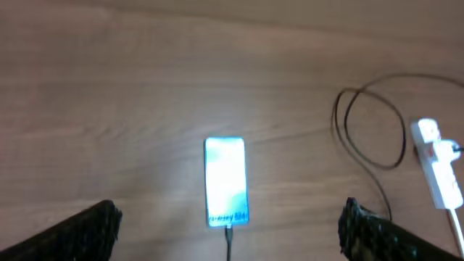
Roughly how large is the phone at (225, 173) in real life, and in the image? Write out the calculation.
Physical span ≈ 15.9 cm
Endpoints: (223, 137), (228, 225)
Span in the image = √((228 - 223)² + (225 - 137)²) = 88 px
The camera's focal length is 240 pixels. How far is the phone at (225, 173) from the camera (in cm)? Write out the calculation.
Depth = focal length × physical span / span in the image = 240 × 15.9 / 88 = 43.4 cm
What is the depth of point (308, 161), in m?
0.49
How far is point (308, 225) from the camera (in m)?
0.46
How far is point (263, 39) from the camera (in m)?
0.55
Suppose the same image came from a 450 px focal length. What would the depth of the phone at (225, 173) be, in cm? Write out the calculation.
Depth = focal length × physical span / span in the image = 450 × 15.9 / 88 = 81.3 cm
